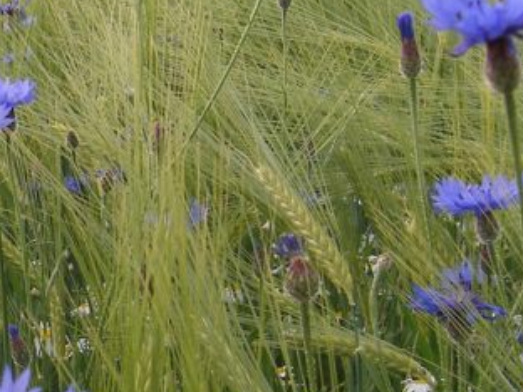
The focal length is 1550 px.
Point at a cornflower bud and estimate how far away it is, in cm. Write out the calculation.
Position in the image: (408, 47)
Edge pixels: (404, 14), (413, 77)
Apparent span = √((413 − 404)² + (77 − 14)²) = 64 px
Actual span ≈ 2.5 cm
Depth = focal length × actual span / apparent span = 1550 × 2.5 / 64 = 60.5 cm
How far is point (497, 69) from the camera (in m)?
0.56
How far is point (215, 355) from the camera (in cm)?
57.1
